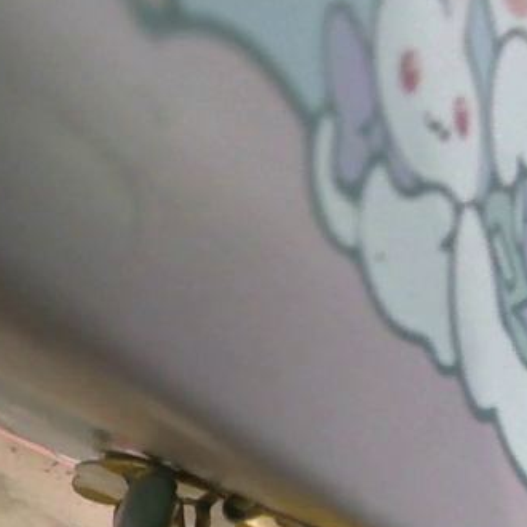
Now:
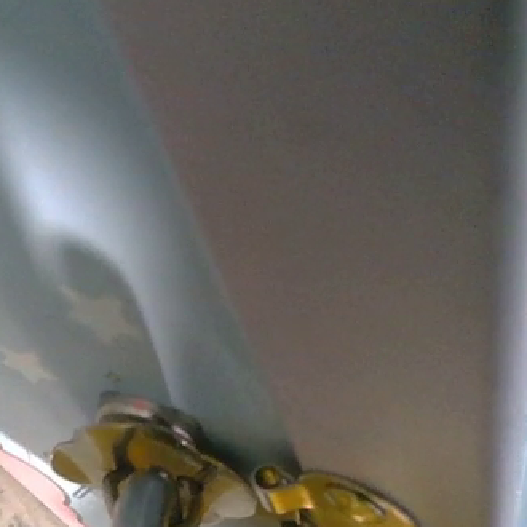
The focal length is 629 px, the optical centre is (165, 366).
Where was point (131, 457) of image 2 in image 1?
moved
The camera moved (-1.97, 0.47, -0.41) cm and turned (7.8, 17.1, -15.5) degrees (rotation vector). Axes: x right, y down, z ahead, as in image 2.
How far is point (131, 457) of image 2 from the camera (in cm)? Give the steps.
Match in image 1: it moved, so can't triangulate
Depth ≈ 7.8 cm
